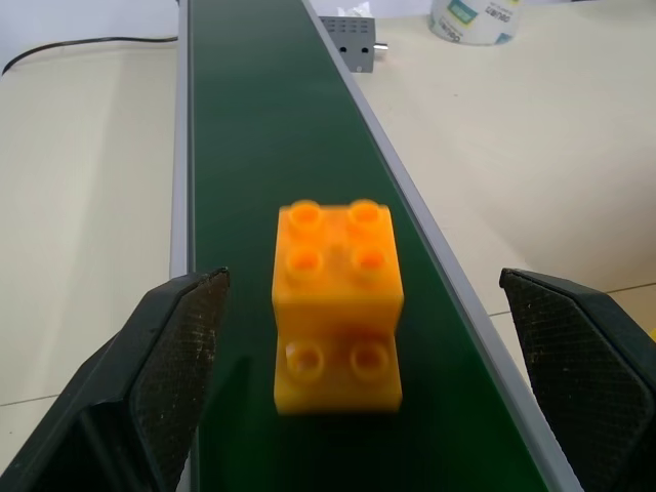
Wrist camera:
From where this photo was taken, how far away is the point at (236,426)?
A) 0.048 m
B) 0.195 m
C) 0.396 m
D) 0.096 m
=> D)
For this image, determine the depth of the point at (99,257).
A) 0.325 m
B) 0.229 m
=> B)
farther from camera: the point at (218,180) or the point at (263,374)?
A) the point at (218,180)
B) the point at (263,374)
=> A)
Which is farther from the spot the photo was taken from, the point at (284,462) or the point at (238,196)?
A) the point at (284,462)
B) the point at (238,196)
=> B)
